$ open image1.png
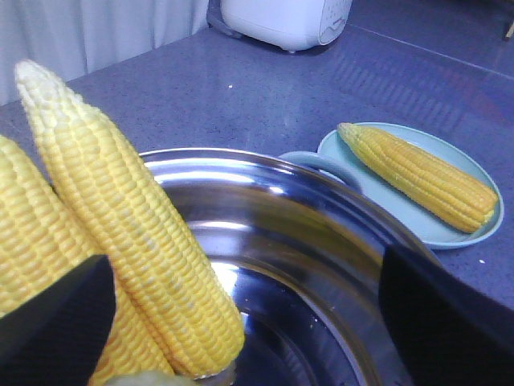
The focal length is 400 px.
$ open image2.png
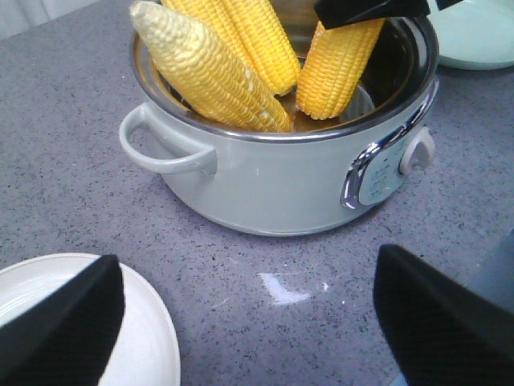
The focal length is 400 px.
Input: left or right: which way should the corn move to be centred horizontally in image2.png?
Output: left
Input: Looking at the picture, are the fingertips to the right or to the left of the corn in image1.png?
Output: left
